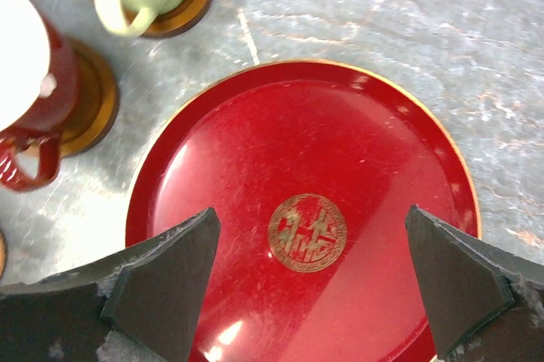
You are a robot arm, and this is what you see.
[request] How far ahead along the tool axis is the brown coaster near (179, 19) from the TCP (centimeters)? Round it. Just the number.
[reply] 21
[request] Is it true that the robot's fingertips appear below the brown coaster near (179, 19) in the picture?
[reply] yes
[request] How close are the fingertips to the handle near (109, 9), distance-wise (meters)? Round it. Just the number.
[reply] 0.21
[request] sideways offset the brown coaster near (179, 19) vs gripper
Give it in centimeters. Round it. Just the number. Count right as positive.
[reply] -12
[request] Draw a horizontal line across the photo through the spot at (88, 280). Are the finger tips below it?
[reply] no
